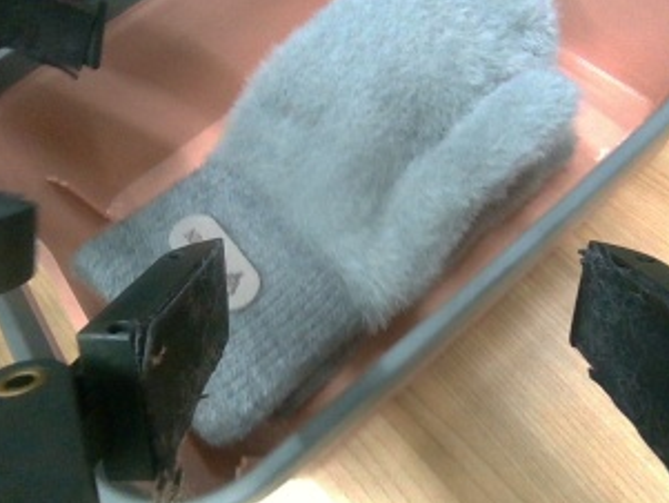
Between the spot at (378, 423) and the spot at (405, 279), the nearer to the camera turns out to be the spot at (405, 279).
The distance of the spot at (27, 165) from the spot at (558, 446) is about 24.6 centimetres.
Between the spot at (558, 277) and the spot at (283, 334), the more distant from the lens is the spot at (558, 277).
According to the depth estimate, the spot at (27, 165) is 21.4 centimetres from the camera.
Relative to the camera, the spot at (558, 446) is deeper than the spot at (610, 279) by 9.3 centimetres.
